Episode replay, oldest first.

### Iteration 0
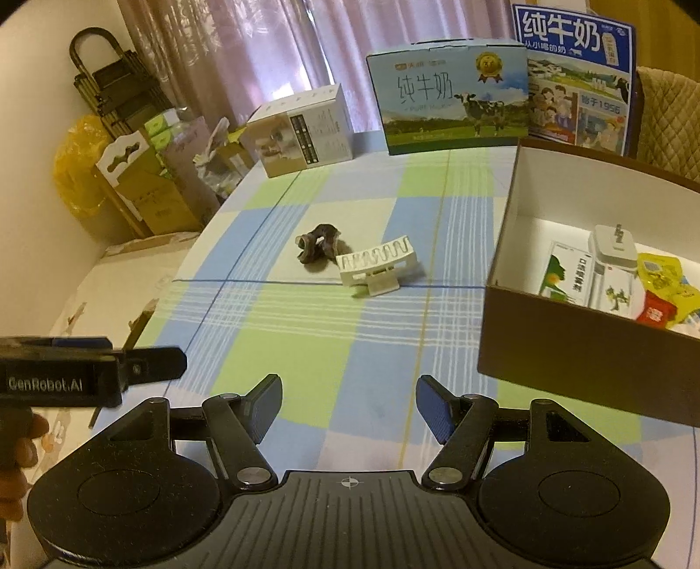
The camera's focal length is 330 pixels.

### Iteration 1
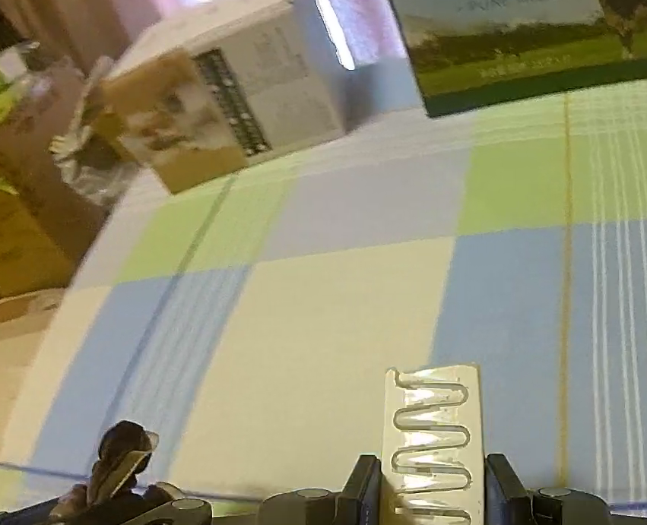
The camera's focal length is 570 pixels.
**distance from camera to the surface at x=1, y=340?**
111.1 cm.

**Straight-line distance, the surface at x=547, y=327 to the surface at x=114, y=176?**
98.1 cm.

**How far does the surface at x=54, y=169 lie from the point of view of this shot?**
111.3 cm.

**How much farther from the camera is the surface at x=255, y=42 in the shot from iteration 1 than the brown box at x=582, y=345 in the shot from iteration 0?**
24.7 cm.

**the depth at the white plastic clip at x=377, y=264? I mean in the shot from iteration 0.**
34.8 cm.

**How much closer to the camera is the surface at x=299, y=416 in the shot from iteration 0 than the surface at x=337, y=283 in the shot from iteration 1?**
6.6 cm.

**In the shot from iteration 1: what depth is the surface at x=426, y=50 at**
41.7 cm.

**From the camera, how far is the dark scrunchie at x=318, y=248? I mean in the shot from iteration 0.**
41.0 cm.

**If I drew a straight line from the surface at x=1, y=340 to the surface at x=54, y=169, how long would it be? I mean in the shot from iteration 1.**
38.2 cm.

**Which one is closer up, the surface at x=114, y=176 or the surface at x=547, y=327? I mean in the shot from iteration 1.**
The surface at x=547, y=327.

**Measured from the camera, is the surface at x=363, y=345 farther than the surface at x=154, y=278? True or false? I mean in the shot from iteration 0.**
False.

